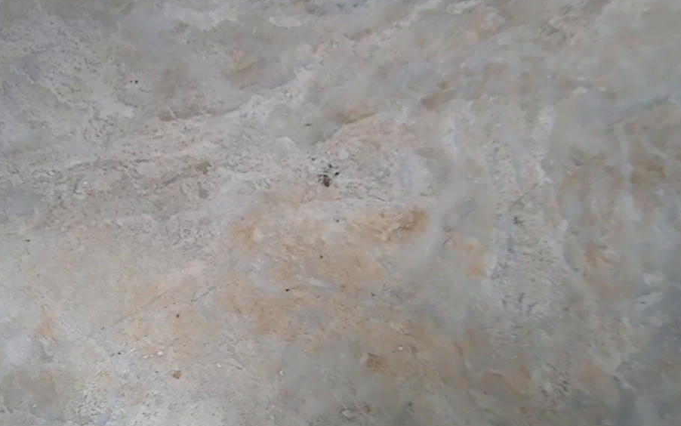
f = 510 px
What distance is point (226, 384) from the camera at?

Close to 0.214 meters.

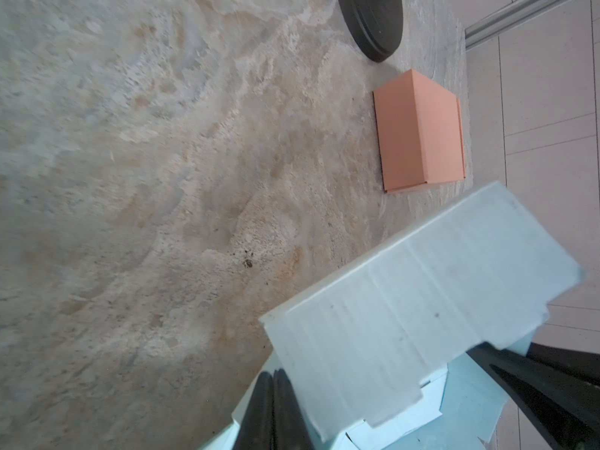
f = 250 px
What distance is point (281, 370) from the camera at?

Close to 0.086 meters.

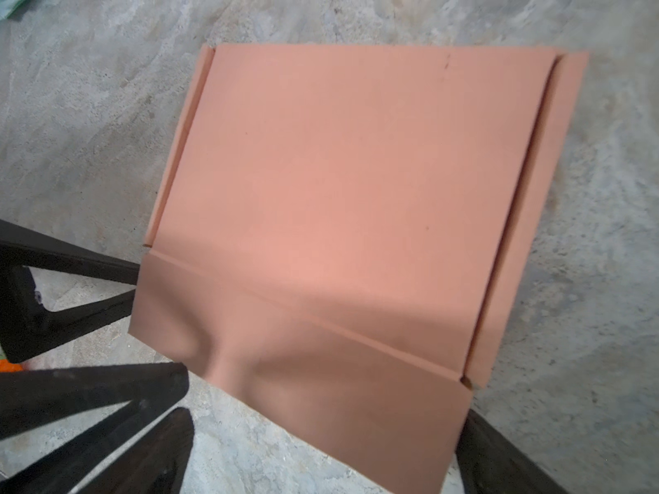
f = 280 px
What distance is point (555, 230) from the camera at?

Close to 0.121 meters.

